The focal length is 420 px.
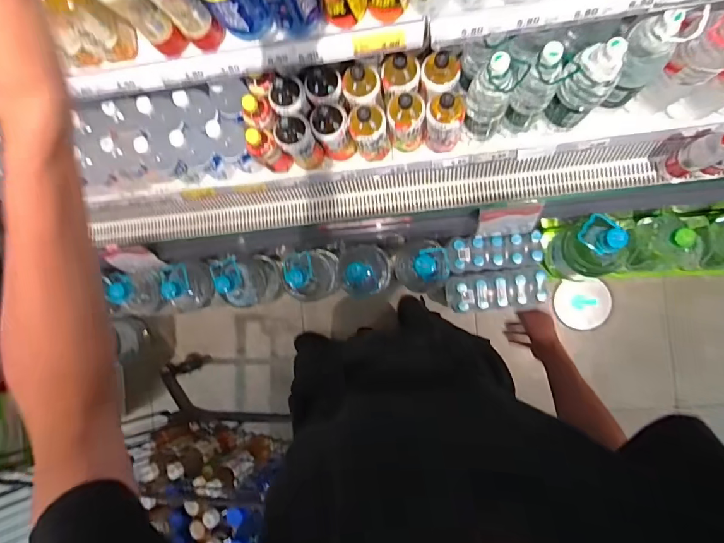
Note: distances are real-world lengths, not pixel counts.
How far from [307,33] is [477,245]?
2.582 feet

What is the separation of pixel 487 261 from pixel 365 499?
91.7cm

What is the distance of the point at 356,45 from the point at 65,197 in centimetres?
60.3

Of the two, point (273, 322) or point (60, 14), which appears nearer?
point (60, 14)

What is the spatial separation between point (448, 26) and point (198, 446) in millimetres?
1015

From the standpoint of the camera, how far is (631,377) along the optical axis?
1433mm

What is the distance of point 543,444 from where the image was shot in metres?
0.48

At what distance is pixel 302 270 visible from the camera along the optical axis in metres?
1.25

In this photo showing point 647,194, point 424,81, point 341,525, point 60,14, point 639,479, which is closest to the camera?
point 639,479

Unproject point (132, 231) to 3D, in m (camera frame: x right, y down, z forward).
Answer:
(-0.651, -0.114, 1.206)

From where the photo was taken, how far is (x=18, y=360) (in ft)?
0.97

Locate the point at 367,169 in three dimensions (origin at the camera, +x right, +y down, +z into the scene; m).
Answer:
(0.015, -0.271, 1.123)

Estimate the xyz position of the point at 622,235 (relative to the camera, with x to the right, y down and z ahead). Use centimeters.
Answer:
(63.1, -8.6, 102.3)

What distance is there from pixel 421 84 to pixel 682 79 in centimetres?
51.0

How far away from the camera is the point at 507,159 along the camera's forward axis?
109.5cm

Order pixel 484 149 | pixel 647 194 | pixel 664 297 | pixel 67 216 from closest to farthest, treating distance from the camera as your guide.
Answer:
1. pixel 67 216
2. pixel 484 149
3. pixel 647 194
4. pixel 664 297

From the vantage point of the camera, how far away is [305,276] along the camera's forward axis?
125.7cm

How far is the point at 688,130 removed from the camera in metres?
1.01

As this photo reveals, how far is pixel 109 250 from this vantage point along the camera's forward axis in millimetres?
1191

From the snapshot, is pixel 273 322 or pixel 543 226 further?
pixel 273 322

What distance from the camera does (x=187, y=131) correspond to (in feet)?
3.42

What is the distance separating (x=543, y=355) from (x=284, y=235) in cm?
109.9

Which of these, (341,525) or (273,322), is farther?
(273,322)
